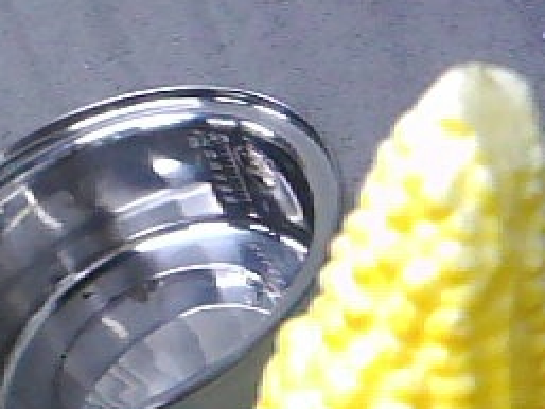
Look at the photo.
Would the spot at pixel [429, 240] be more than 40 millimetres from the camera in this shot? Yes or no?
yes
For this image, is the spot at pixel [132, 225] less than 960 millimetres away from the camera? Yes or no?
yes
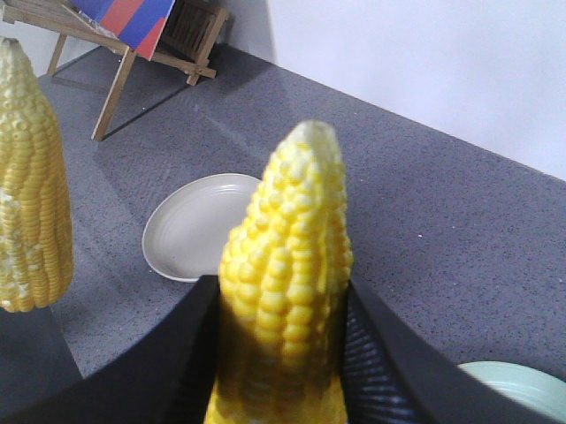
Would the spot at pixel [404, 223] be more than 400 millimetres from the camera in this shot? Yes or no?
yes
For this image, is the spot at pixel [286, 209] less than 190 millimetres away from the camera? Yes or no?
yes
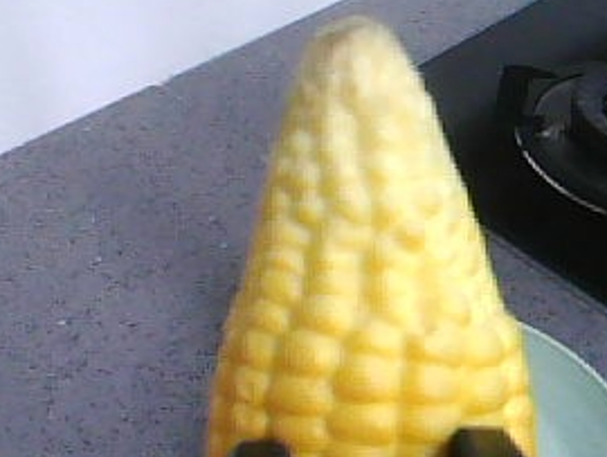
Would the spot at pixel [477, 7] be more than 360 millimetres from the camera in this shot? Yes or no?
yes
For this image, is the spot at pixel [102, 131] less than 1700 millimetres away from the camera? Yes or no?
yes
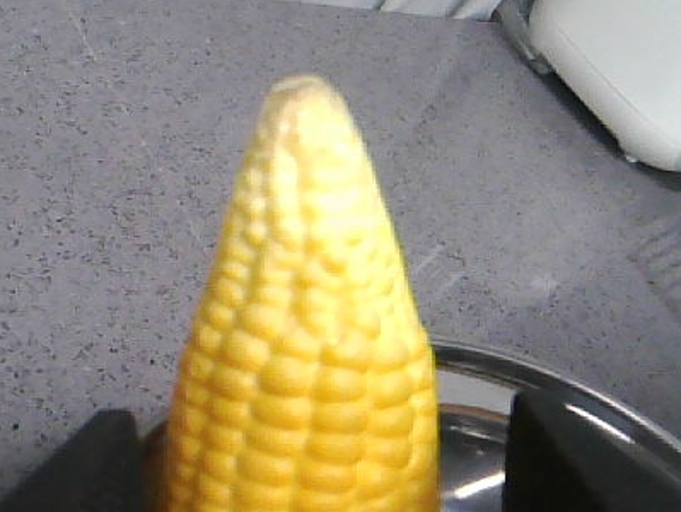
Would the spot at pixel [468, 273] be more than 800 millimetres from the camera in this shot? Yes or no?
no
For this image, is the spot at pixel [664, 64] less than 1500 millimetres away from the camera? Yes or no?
yes
